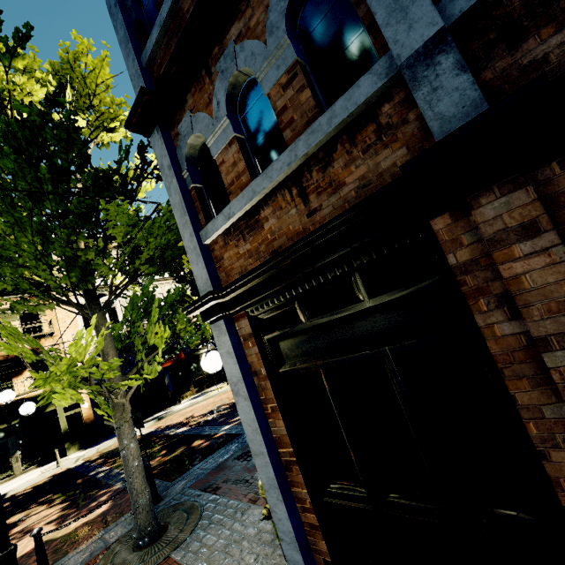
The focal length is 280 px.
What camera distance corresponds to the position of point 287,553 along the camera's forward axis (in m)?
3.22

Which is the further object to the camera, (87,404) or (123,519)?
(87,404)

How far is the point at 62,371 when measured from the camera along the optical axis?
3.45 metres

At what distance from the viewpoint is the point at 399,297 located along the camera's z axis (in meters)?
2.32

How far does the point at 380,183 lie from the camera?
86.0 inches

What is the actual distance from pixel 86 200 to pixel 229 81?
4015 millimetres

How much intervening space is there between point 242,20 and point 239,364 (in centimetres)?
369

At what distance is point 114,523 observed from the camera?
6.14 m

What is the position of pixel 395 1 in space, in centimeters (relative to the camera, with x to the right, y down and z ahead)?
(73, -181, 182)

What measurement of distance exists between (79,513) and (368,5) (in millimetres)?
12007

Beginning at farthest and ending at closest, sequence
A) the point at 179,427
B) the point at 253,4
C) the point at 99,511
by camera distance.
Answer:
the point at 179,427
the point at 99,511
the point at 253,4

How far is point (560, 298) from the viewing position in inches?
58.9

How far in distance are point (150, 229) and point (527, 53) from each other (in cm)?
552

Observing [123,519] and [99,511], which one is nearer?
[123,519]

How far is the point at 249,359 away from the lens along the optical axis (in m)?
3.48

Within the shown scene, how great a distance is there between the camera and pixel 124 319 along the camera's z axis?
6844mm

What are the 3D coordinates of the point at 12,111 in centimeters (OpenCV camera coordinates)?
(-461, -292, 483)

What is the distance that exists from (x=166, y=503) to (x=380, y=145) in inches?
311

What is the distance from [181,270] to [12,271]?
1700cm

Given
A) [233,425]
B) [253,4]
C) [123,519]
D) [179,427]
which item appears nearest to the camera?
[253,4]

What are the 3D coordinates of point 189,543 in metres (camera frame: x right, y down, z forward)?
(-1.51, 4.22, 4.57)

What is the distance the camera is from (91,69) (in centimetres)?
661
